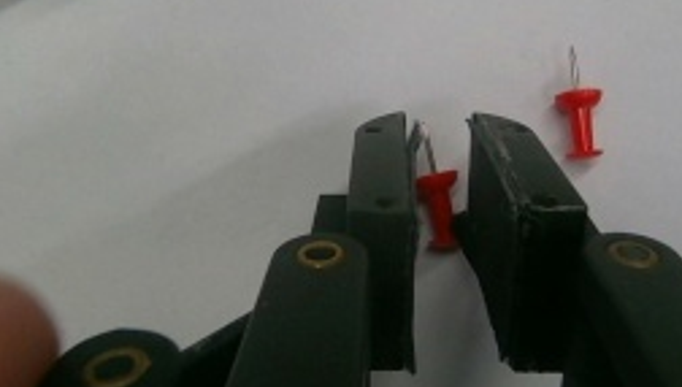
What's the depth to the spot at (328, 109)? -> 4.4 in
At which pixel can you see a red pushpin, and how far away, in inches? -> (434, 207), 4.1 in
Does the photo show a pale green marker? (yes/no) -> No
